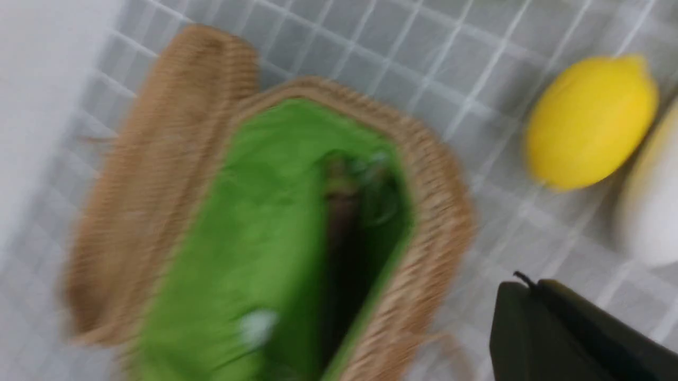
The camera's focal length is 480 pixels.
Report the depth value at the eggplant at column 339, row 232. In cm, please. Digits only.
38.2
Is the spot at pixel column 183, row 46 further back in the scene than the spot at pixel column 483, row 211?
Yes
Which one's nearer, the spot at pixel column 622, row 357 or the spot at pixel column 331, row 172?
spot at pixel column 622, row 357
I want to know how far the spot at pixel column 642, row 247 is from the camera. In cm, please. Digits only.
28.9
